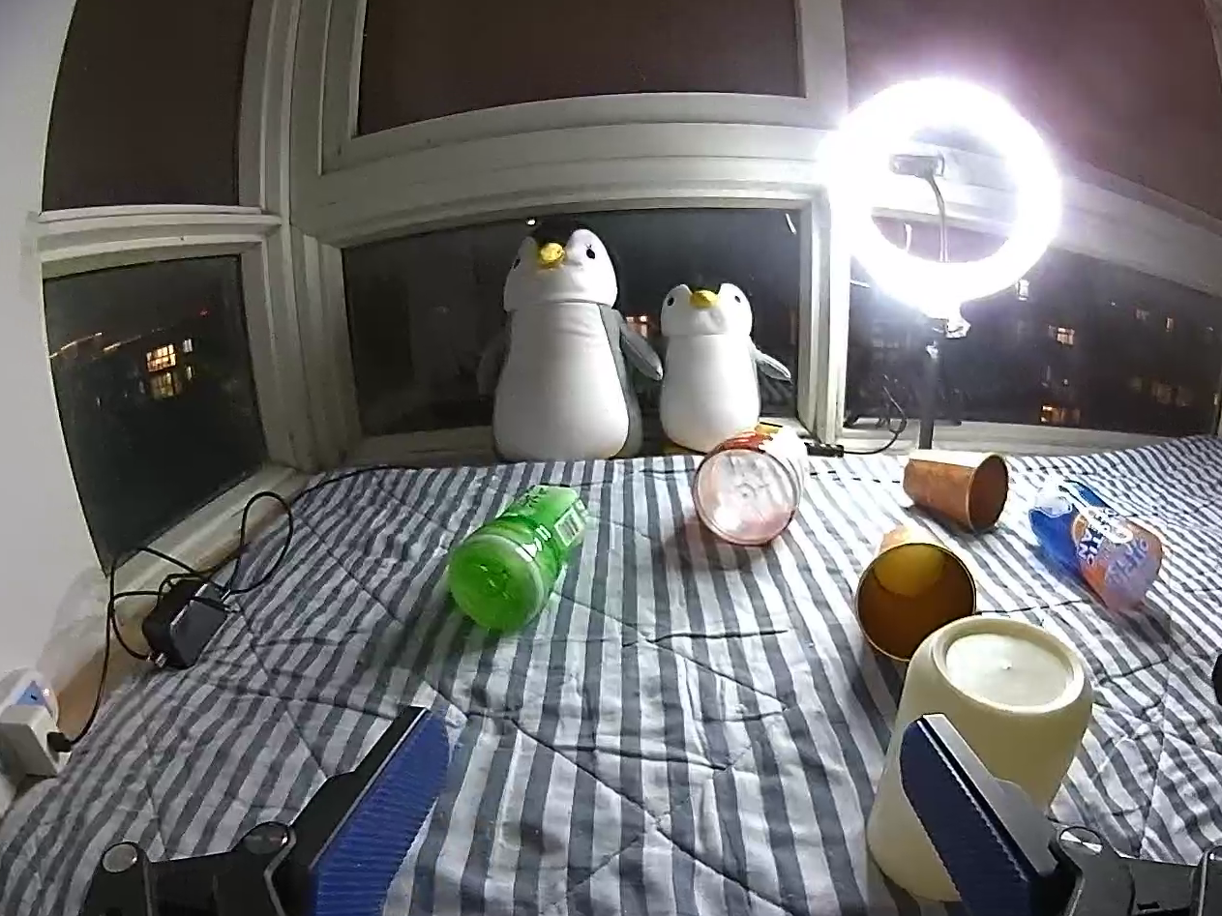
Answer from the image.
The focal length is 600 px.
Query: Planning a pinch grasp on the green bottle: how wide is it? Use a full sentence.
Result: To fit around the green bottle, the fingers should spread 0.059 meters.
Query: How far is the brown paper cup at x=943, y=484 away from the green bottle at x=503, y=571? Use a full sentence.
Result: Between the brown paper cup at x=943, y=484 and the green bottle at x=503, y=571, the distance is 0.382 meters.
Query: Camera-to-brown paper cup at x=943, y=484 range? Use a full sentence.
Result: From the viewpoint of this photo, the brown paper cup at x=943, y=484 is 0.498 meters away.
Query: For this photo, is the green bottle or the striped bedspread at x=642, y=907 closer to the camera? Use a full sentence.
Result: When the green bottle and the striped bedspread are compared by distance to the camera, the closer is the striped bedspread.
